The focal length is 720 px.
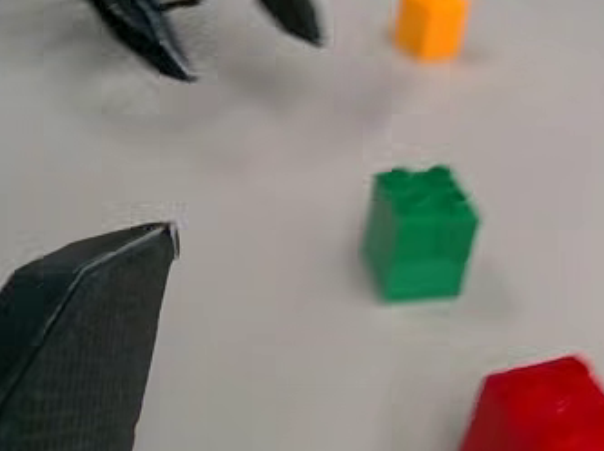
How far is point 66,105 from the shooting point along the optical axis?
0.36 m

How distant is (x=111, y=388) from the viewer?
0.265 feet

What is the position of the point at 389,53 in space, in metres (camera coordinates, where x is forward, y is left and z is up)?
(0.447, -0.055, 0.109)

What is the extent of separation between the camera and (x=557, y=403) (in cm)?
18.3

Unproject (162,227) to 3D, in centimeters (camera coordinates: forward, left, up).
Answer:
(10.2, 1.9, 0.0)

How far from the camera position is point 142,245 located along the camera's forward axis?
0.305ft

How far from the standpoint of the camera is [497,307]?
27.1 cm

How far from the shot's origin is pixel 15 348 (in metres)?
0.07

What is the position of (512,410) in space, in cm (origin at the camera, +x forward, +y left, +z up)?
(18.2, -5.4, -4.8)

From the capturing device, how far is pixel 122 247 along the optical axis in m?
0.09

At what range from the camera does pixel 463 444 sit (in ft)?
0.68

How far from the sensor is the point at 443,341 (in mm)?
255
